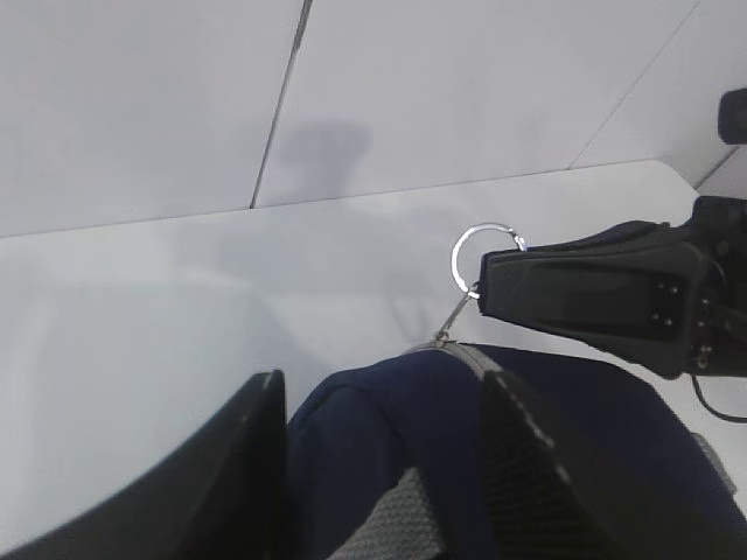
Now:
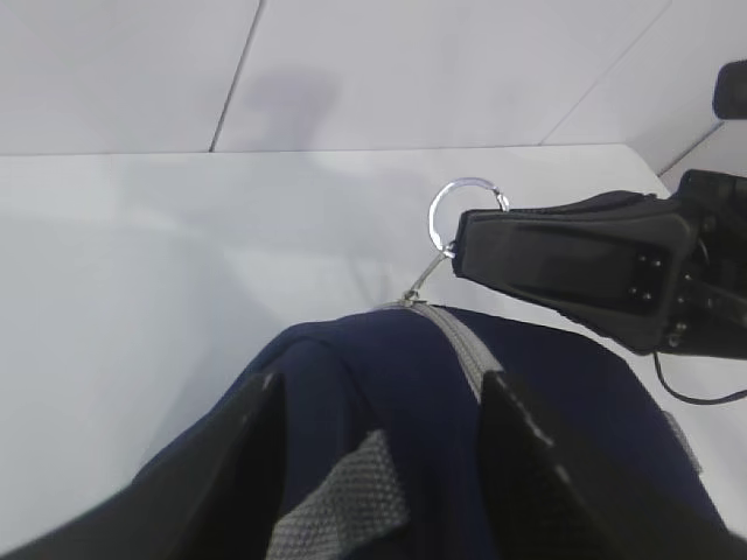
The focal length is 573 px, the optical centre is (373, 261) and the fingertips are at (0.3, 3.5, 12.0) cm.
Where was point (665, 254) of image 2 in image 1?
[681, 281]
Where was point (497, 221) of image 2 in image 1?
[516, 261]
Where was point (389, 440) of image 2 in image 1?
[424, 476]
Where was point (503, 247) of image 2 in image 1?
[524, 286]
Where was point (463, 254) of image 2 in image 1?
[487, 295]
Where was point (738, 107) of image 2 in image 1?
[741, 134]
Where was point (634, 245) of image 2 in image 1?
[650, 275]
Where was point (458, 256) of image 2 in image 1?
[482, 296]
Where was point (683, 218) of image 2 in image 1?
[694, 246]
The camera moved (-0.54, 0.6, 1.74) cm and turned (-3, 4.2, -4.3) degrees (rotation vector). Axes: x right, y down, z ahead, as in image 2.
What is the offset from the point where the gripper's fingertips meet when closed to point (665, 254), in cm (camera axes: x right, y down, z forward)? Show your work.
In image 1: (681, 281)
Lens distortion: small
Without the rotation = (681, 281) rotated by (3, -4.2, 4.3) degrees = (627, 271)
Parallax in x = 627 - 665 = -38 px
Pixels from centre = 627 - 373 = 254 px
Depth = (focal length * move right - pixels from centre * move ahead) / parallax = (573 * (-0.54) - 254 * 1.74) / (-38) = (-309.42 - 441.96) / (-38) = -751.38 / (-38) = 19.8 cm
Right of the camera = (x - centre x) * depth / focal length = (665 - 373) * 19.8 / 573 = 10.1 cm
Down from the camera = (y - centre y) * depth / focal length = (254 - 261) * 19.8 / 573 = -0.2 cm
From the fingertips = (right, down, depth) - fingertips = (10.1, -0.2, 19.8) - (0.3, 3.5, 12.0) = (9.8, -3.7, 7.8) cm
Is that point where the fingertips would close? no
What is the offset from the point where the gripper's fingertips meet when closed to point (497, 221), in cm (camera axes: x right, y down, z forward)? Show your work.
In image 1: (516, 261)
Lens distortion: small
Without the rotation = (516, 261) rotated by (3, -4.2, 4.3) degrees = (473, 240)
Parallax in x = 473 - 497 = -24 px
Pixels from centre = 473 - 373 = 100 px
Depth = (focal length * move right - pixels from centre * move ahead) / parallax = (573 * (-0.54) - 100 * 1.74) / (-24) = (-309.42 - 174) / (-24) = -483.42 / (-24) = 20.1 cm
Right of the camera = (x - centre x) * depth / focal length = (497 - 373) * 20.1 / 573 = 4.3 cm
Down from the camera = (y - centre y) * depth / focal length = (221 - 261) * 20.1 / 573 = -1.4 cm
From the fingertips = (right, down, depth) - fingertips = (4.3, -1.4, 20.1) - (0.3, 3.5, 12.0) = (4.0, -4.9, 8.1) cm
Is that point where the fingertips would close? no
